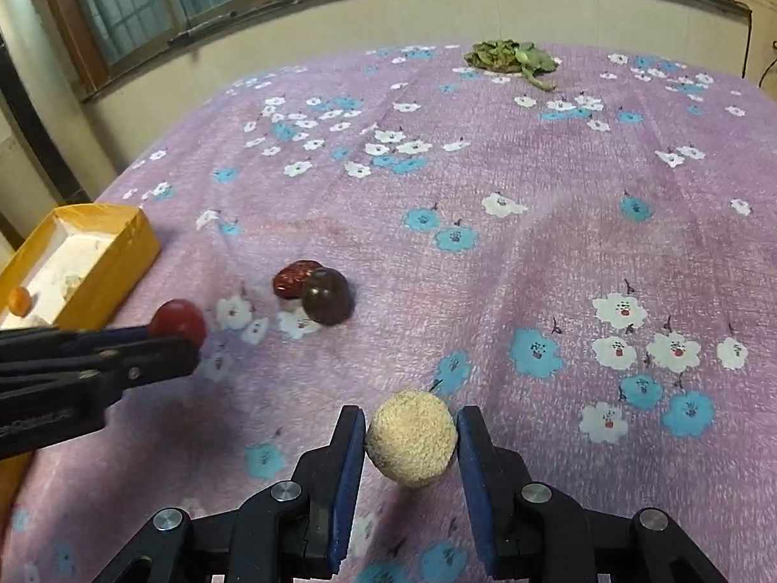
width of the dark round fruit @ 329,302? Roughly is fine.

24mm.

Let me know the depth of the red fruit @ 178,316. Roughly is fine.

164mm.

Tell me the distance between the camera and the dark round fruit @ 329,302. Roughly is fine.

184mm.

